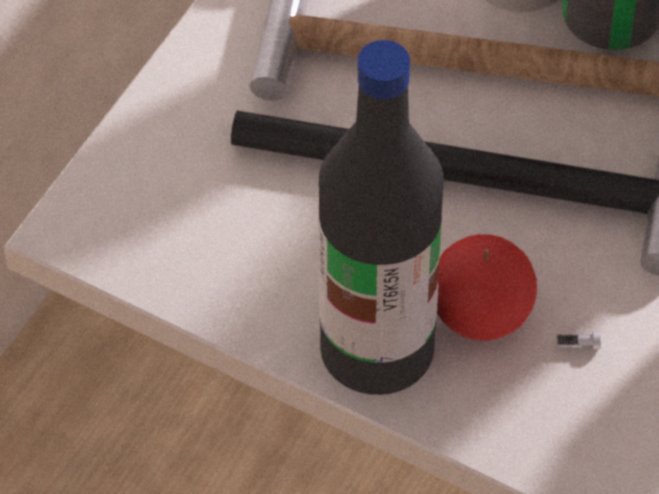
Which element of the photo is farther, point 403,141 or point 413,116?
point 413,116

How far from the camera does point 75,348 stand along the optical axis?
8.448 feet

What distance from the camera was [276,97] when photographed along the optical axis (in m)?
1.879

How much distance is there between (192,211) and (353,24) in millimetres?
185

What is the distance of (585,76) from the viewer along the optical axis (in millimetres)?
1871

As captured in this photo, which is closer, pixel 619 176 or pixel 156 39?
pixel 619 176

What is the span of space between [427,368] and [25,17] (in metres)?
0.701

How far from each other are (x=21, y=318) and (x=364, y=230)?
1.038 meters

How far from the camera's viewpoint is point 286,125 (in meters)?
1.838

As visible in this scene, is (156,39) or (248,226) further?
(156,39)

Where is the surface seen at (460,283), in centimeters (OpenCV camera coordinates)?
(8.5, 2.4, 172.2)

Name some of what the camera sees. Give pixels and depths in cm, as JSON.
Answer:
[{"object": "bottle", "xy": [380, 236], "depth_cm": 159.5}]

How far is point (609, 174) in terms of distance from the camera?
1.815 m

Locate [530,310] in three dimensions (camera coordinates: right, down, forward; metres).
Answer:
(0.131, 0.042, 1.742)

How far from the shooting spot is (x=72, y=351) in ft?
8.441

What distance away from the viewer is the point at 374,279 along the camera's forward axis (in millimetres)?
1632

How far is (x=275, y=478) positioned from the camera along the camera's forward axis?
8.174 feet

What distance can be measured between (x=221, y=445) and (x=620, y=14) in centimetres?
79.5
